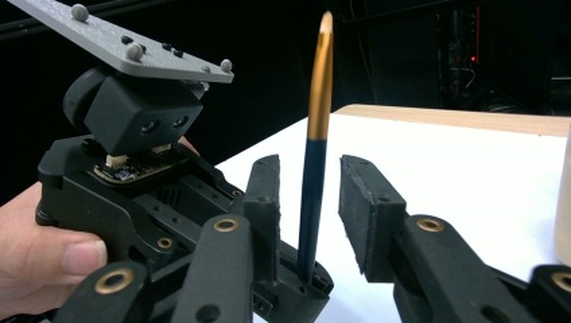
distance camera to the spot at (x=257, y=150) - 56.1 cm
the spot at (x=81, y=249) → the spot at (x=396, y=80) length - 165.5 cm
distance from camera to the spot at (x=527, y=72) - 151.0 cm
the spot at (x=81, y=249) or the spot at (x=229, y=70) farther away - the spot at (x=229, y=70)
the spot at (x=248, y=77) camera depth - 129.1 cm
